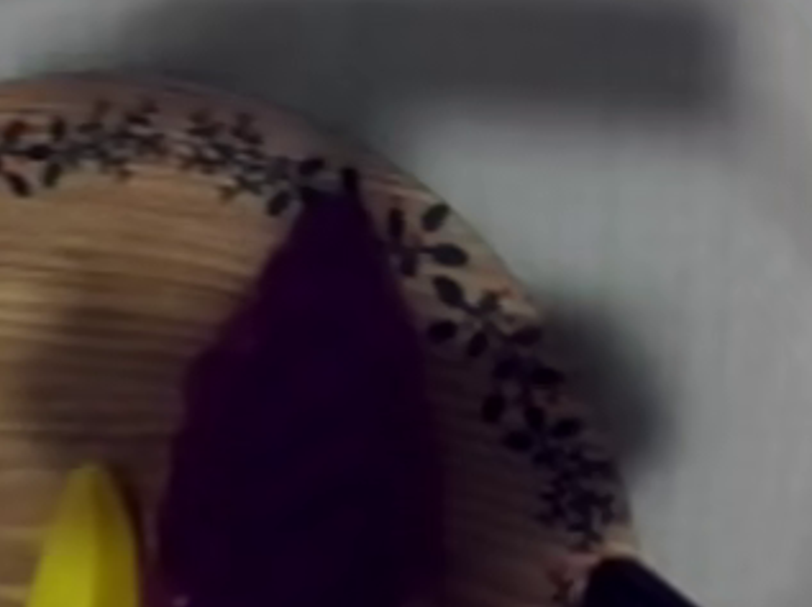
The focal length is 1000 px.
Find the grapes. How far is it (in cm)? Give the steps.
Position in the image: (298, 459)
Opposite edges: (171, 463), (433, 434)
Apparent size = sqrt((433 - 171)^2 + (463 - 434)^2) = 264 px
Physical size ≈ 6.0 cm
Distance = focal length * physical size / apparent size = 1000 * 6.0 / 264 = 22.7 cm
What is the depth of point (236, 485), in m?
0.22
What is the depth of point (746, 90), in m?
0.23
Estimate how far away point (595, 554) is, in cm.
23.9
